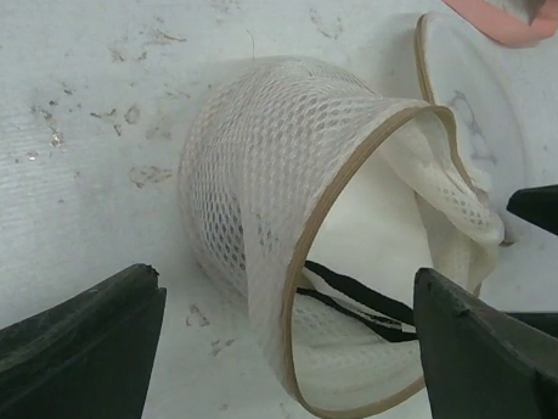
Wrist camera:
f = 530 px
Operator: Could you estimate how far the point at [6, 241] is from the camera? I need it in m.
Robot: 0.247 m.
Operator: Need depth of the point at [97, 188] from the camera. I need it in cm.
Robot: 26.7 cm.
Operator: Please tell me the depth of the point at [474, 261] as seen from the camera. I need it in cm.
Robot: 28.0 cm.
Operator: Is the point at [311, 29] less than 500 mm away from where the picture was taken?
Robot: Yes.
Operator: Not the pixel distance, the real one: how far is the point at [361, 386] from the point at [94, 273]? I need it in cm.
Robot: 14.0 cm.
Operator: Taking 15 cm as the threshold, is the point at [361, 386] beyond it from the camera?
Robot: Yes.
